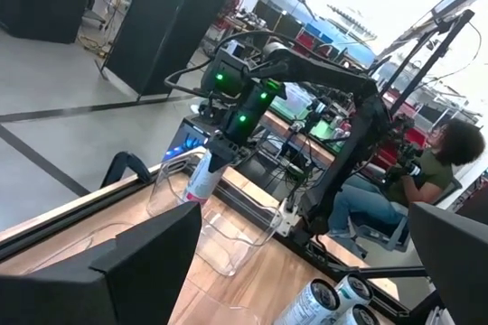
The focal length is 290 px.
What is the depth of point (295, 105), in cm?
192.8
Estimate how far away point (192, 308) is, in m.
0.476
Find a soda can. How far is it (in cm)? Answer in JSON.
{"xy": [353, 289], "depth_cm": 49.4}
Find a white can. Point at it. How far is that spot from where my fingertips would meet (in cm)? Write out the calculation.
Where the fingertips would meet: pixel (309, 216), depth ≈ 11.0 cm
White can: pixel (204, 180), depth ≈ 61.5 cm
Ahead = object depth - fingertip depth = 61.5 - 11.0 = 50.5 cm
Right of the fingertips ≈ -17.2 cm
Down from the fingertips ≈ 1.3 cm
Total distance = sqrt(ahead^2 + right^2 + down^2) = sqrt(50.5^2 + (-17.2)^2 + 1.3^2) = 53.4 cm
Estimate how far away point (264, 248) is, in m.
0.707
